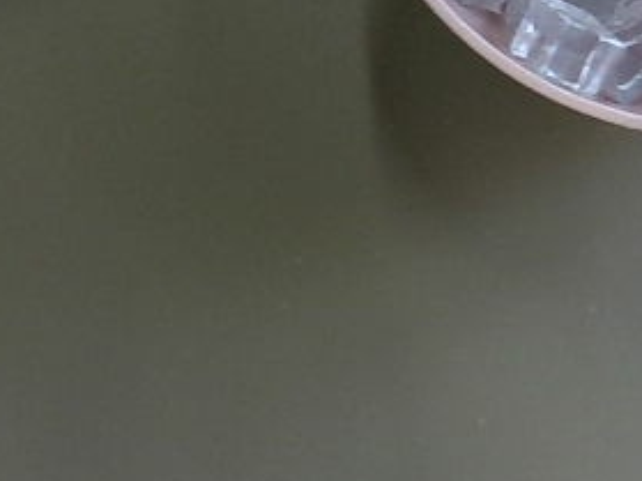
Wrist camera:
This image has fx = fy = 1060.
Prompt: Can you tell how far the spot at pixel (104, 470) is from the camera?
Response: Roughly 38.3 centimetres

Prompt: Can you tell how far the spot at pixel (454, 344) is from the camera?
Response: Roughly 36.5 centimetres

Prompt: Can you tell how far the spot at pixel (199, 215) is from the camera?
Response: Roughly 37.8 centimetres

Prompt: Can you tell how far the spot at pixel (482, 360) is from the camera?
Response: Roughly 36.4 centimetres

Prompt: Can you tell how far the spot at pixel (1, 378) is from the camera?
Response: Roughly 38.9 centimetres

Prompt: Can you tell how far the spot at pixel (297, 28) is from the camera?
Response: Roughly 37.3 centimetres

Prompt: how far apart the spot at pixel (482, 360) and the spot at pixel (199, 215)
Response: Roughly 11.0 centimetres

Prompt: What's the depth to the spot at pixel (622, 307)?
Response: Roughly 35.6 centimetres

